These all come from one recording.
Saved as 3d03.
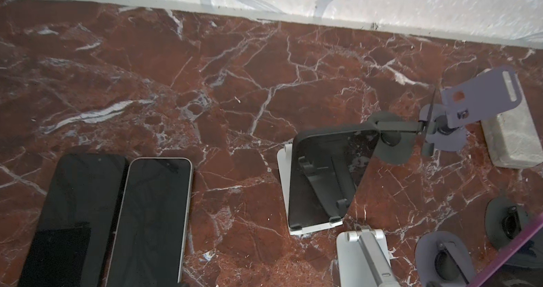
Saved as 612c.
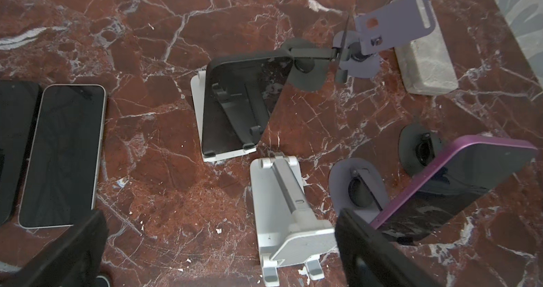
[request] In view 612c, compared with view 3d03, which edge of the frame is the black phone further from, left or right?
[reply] right
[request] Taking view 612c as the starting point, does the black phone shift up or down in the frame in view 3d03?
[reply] down
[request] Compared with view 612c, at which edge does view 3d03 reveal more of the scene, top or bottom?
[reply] top
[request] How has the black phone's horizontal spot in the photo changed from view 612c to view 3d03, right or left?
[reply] right
